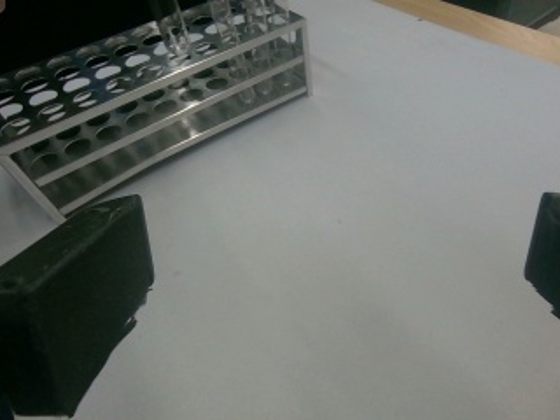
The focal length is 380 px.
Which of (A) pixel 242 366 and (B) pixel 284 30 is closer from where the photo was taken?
(A) pixel 242 366

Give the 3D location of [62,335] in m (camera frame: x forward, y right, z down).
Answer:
(0.063, -0.034, 0.020)

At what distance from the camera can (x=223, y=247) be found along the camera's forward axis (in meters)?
0.261

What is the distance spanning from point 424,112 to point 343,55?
13.2cm

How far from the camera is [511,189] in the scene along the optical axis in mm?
256

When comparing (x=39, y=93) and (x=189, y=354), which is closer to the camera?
(x=189, y=354)

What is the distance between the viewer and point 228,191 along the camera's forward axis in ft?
0.969

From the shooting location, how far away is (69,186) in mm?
297

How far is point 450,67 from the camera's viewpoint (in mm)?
368

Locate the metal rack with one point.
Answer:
(140, 97)

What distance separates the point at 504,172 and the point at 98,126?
0.307m

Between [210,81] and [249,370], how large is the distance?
0.228m

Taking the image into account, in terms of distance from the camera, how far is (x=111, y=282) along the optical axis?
2.98 inches

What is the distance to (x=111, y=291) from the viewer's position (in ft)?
0.248

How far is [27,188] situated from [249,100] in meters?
0.180

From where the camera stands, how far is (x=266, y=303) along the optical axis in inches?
8.99

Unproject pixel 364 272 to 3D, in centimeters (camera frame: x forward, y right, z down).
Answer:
(23.2, 5.3, 3.8)

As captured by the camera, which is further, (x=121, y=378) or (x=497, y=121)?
(x=497, y=121)
